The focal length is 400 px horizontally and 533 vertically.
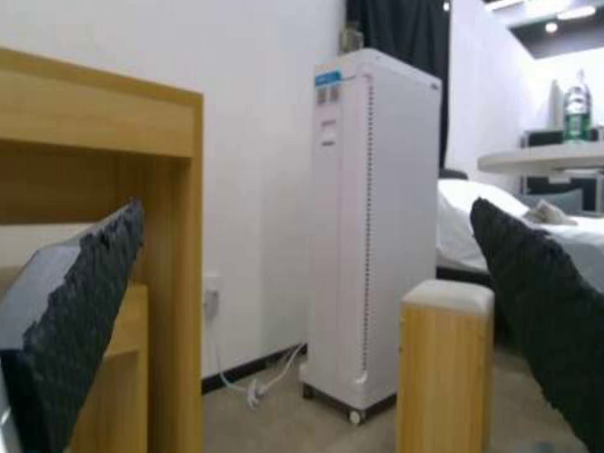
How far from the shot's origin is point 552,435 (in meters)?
1.526

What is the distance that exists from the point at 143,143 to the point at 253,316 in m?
1.325

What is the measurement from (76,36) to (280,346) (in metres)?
1.401

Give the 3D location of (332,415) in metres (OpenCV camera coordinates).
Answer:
(0.114, 0.543, 1.574)

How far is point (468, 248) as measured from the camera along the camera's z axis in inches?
93.49

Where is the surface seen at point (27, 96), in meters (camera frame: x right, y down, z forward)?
(-0.405, -0.145, 0.567)

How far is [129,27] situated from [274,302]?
1154 millimetres

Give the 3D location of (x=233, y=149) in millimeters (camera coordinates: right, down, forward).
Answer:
(-313, -261, 1798)

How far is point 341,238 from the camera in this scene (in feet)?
4.959

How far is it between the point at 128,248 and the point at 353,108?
4.505ft

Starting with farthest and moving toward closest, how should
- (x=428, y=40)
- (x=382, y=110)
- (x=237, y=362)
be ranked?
(x=428, y=40), (x=237, y=362), (x=382, y=110)

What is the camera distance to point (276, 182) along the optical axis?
201.0 cm

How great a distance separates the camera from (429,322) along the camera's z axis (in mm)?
1177

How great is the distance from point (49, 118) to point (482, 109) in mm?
3608

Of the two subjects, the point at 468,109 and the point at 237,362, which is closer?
the point at 237,362

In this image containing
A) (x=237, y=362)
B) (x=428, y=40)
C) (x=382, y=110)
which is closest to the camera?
(x=382, y=110)

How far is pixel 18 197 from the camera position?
832 mm

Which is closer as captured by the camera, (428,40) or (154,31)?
(154,31)

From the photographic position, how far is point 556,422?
1.622 m

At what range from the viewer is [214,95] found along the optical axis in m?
1.711

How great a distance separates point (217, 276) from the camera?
1771 mm

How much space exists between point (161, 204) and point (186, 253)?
0.110 m

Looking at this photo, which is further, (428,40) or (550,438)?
(428,40)
